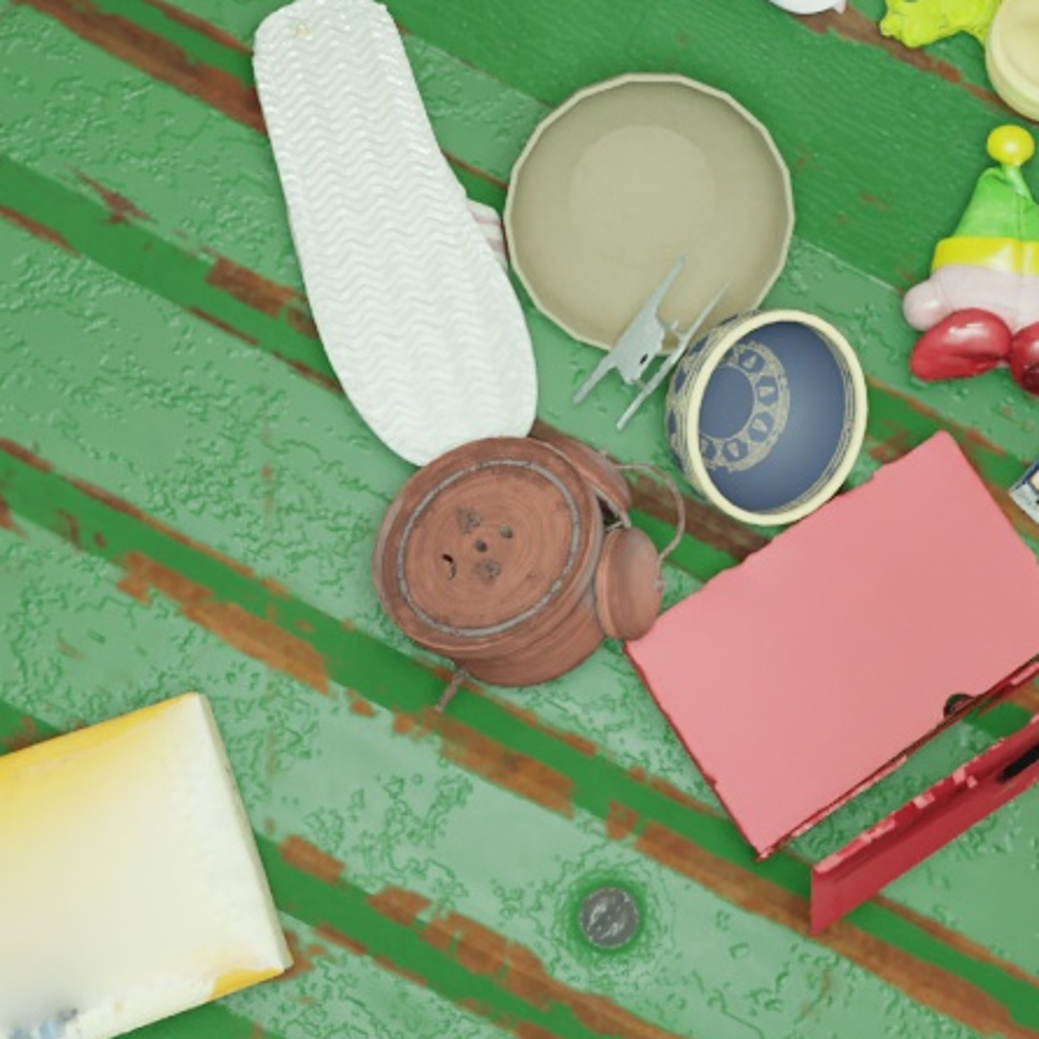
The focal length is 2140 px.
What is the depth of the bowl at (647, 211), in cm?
114.0
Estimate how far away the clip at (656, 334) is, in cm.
111.8
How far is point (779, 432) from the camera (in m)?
1.101
